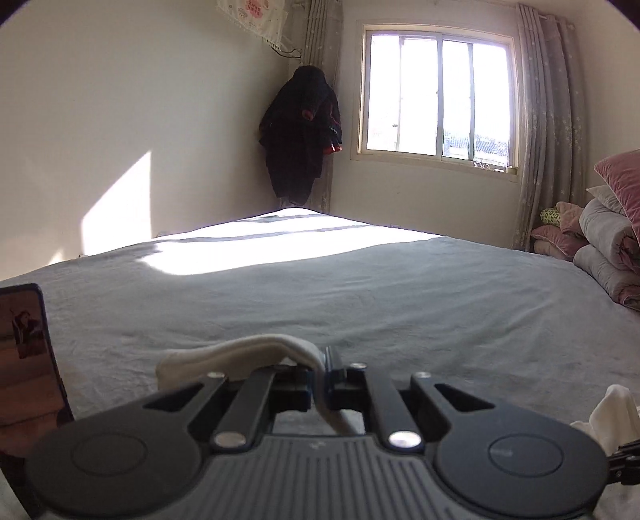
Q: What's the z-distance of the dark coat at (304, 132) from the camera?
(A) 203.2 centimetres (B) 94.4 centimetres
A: A
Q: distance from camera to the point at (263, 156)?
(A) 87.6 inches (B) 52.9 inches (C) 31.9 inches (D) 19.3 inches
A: A
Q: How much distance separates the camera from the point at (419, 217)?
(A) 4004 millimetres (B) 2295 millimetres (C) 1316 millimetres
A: B
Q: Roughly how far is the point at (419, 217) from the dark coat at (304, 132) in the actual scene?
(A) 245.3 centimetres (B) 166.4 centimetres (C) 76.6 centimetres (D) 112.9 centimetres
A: D
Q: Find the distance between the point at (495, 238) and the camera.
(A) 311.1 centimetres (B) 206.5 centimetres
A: B
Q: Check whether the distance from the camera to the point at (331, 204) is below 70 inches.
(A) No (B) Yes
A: A
